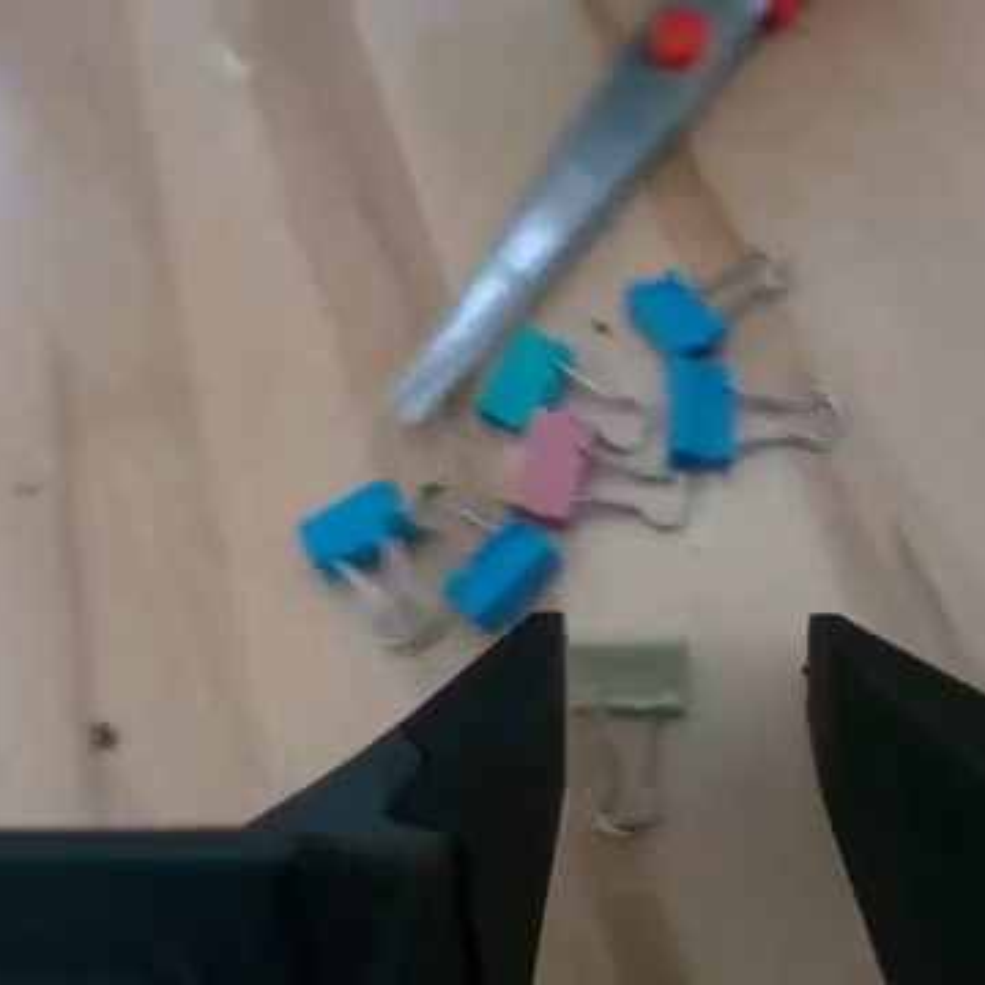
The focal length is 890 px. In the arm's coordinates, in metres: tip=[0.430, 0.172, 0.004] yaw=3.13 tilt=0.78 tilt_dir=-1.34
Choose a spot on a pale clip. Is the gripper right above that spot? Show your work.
Pale clip: at (627, 682)
Going straight down, the gripper lands at: (690, 662)
Offset right in the picture ~ -0.009 m
Offset up in the picture ~ -0.003 m
Picture right, in the arm's axes = (cos(yaw), sin(yaw)) = (cos(3.13), sin(3.13)) = (-1.000, 0.012)
Picture up, in the arm's axes = (-sin(yaw), cos(yaw)) = (-0.012, -1.000)
Move = offset right * picture right + offset up * picture up = -0.009 * (-1.000, 0.012) + (-0.003) * (-0.012, -1.000) = (0.009, 0.003) m
Target = tip + move = (0.430, 0.172) + (0.009, 0.003) = (0.439, 0.175) m
Length of the move = sqrt(0.009**2 + 0.003**2) = 0.009 m
Lined up (within 0.02 m)? 0.009 < 0.02, so yes
